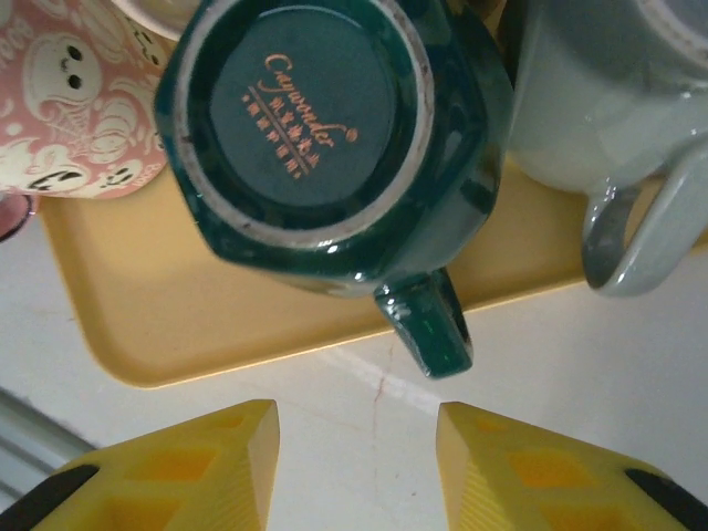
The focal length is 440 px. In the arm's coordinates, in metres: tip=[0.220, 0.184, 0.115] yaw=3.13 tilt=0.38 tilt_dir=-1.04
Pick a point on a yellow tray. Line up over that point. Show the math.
Yellow tray: at (166, 321)
Where the gripper would land: (402, 311)
Gap right in the image: about -0.117 m
Gap up in the image: about -0.012 m
Image right, in the arm's axes = (cos(yaw), sin(yaw)) = (cos(3.13), sin(3.13)) = (-1.000, 0.012)
Image up, in the arm's axes = (-sin(yaw), cos(yaw)) = (-0.012, -1.000)
Move = gap right * image right + gap up * image up = -0.117 * (-1.000, 0.012) + (-0.012) * (-0.012, -1.000) = (0.117, 0.011) m
New position = tip + move = (0.220, 0.184) + (0.117, 0.011) = (0.337, 0.195) m
Distance to move = sqrt(0.117^2 + 0.011^2) = 0.118 m
Already lined up (within 0.02 m)? 0.118 >= 0.02, so no
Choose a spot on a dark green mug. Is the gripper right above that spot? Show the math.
Dark green mug: at (321, 122)
Where the gripper would land: (402, 311)
Gap right in the image: about -0.005 m
Gap up in the image: about 0.060 m
Image right, in the arm's axes = (cos(yaw), sin(yaw)) = (cos(3.13), sin(3.13)) = (-1.000, 0.012)
Image up, in the arm's axes = (-sin(yaw), cos(yaw)) = (-0.012, -1.000)
Move = gap right * image right + gap up * image up = -0.005 * (-1.000, 0.012) + 0.060 * (-0.012, -1.000) = (0.004, -0.060) m
New position = tip + move = (0.220, 0.184) + (0.004, -0.060) = (0.224, 0.124) m
Distance to move = sqrt(0.004^2 + (-0.060)^2) = 0.060 m
Lined up (within 0.02 m)? 0.060 >= 0.02, so no
